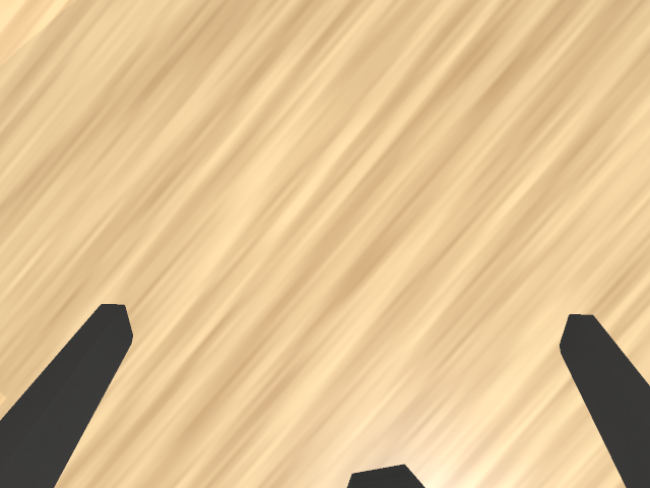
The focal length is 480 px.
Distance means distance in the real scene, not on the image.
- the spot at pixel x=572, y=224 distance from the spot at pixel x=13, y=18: 160 mm
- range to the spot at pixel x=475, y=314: 129 mm
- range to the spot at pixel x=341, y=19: 128 mm
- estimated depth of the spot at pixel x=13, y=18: 134 mm
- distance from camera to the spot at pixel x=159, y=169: 133 mm
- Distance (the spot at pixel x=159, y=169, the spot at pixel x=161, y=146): 6 mm
